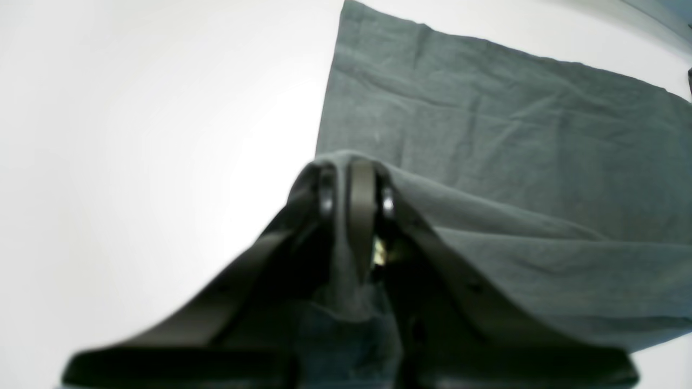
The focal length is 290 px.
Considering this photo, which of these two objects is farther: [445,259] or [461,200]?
[461,200]

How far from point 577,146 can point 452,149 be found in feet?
0.408

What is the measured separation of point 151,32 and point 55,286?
18.4cm

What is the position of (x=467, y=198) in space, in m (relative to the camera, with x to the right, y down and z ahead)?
(0.084, 0.001, 0.214)

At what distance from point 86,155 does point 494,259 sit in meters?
0.275

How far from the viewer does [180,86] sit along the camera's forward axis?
20.6 centimetres

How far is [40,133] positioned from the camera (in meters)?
0.177

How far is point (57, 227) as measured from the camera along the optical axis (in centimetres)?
16.0

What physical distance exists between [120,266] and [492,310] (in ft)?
0.610

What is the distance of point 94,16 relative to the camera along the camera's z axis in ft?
0.703

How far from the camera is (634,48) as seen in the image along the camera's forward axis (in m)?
0.329

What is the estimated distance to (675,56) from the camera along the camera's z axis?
1.120 feet

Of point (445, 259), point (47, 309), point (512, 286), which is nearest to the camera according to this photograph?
point (445, 259)

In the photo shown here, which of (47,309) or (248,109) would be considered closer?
(47,309)

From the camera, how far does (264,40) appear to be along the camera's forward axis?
23.5cm

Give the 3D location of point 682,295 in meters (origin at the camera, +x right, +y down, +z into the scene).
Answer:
(0.258, 0.076, 0.223)

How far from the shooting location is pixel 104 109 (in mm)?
190

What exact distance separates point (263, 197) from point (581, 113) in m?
0.297

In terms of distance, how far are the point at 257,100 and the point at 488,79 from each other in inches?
8.00

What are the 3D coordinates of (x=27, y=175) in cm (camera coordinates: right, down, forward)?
(-18.8, -1.3, 16.7)

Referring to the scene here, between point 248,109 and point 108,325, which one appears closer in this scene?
point 108,325

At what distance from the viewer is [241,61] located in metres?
0.223

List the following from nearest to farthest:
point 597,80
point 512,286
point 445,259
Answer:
point 445,259 < point 512,286 < point 597,80
